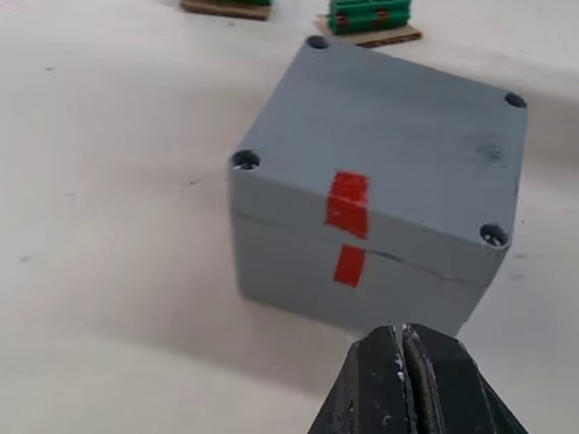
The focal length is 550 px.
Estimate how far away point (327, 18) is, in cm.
28.3
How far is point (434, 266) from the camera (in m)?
0.142
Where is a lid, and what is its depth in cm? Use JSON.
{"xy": [388, 135], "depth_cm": 15.0}
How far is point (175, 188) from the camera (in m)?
0.205
